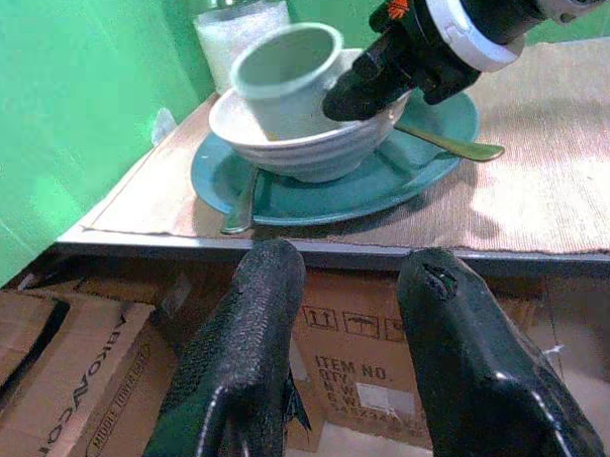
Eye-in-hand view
**Question:** Say the depth of the white bowl located at (301, 145).
**Answer:** The camera is 0.252 m from the white bowl located at (301, 145).

**Question:** Depth reading at the teal plate located at (413, 177)?
**Answer:** It's about 0.286 m away.

**Question:** Distance of the spot at pixel (403, 211) from the lens?
**Answer:** 0.291 m or so.

